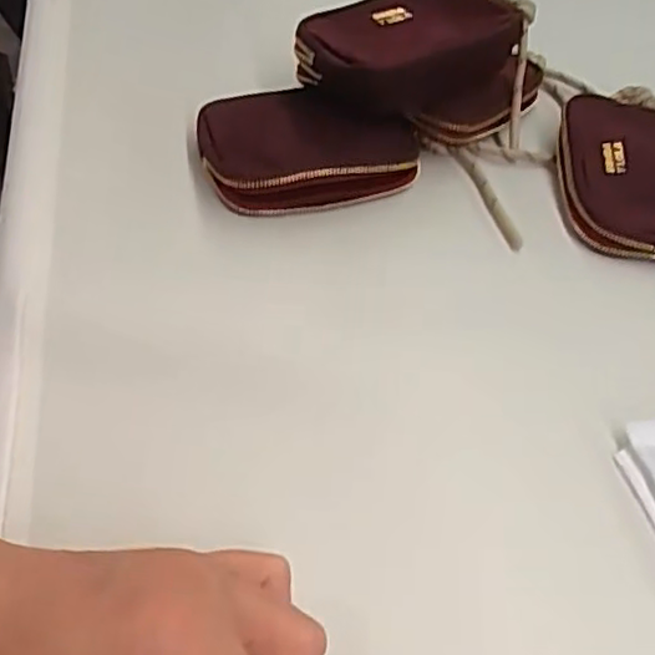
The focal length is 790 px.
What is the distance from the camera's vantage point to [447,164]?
46.4 centimetres

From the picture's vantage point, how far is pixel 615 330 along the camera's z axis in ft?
1.284

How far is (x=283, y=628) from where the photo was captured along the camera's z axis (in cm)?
25.4

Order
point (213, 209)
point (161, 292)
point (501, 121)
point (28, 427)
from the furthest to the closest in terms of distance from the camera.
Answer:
1. point (501, 121)
2. point (213, 209)
3. point (161, 292)
4. point (28, 427)

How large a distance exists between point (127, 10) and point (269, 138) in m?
0.235

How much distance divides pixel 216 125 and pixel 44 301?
141 millimetres

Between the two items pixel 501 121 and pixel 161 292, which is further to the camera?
pixel 501 121

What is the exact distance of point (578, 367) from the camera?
1.224 feet

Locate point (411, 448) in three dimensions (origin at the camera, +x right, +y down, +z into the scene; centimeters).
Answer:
(3.5, 5.1, 34.4)

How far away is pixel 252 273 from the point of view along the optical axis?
0.388 meters

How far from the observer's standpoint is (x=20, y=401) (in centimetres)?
33.4

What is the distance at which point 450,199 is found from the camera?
43.8 cm

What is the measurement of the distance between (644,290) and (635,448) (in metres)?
0.102

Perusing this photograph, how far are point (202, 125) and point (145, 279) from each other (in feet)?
0.345

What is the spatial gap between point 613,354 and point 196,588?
9.08 inches

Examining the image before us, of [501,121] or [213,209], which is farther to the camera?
[501,121]

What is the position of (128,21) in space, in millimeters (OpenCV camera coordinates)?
(-148, -228, 572)

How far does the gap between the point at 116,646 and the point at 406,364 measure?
187 millimetres

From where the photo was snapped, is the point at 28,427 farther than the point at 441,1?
No

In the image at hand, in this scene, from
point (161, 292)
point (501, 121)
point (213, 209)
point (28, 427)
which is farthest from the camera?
point (501, 121)

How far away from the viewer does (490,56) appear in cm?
44.4

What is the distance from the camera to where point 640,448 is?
0.348 m

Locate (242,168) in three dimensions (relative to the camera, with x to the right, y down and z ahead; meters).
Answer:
(-0.044, -0.082, 0.402)
